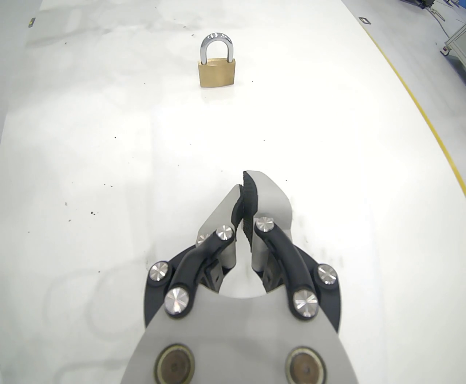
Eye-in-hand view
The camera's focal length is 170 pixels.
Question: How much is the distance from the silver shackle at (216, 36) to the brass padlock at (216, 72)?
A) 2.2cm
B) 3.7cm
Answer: B)

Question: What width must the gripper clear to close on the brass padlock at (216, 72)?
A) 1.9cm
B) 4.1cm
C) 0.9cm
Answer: B)

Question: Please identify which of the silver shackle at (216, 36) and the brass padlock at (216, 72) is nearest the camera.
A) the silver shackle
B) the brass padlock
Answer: A)

